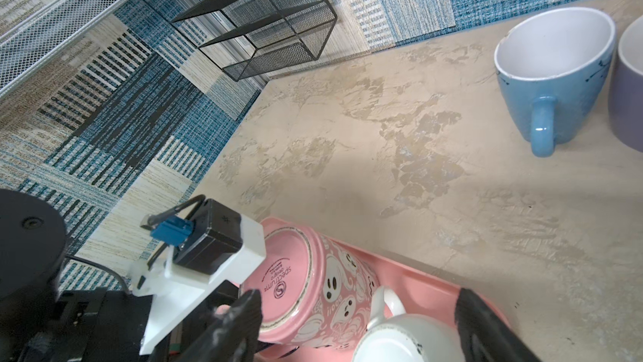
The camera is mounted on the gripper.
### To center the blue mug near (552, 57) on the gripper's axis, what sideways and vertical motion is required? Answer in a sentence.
The sideways and vertical offset from the gripper's axis to the blue mug near (552, 57) is 0.192 metres right and 0.058 metres up.

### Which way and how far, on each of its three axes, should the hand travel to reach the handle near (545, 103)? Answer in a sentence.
The hand-frame displacement from the fingertips to the handle near (545, 103) is 0.152 metres right, 0.032 metres up and 0.141 metres forward.

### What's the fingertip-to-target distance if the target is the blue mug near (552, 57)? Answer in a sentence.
The distance separating the blue mug near (552, 57) from the fingertips is 0.286 metres.

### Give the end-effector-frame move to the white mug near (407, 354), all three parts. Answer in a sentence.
My fingers reach the white mug near (407, 354) once I move 0.029 metres right, 0.072 metres down and 0.023 metres forward.

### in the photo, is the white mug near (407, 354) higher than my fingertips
No.

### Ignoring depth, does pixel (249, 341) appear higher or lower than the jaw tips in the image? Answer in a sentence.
In the image, pixel (249, 341) appears lower than the jaw tips.

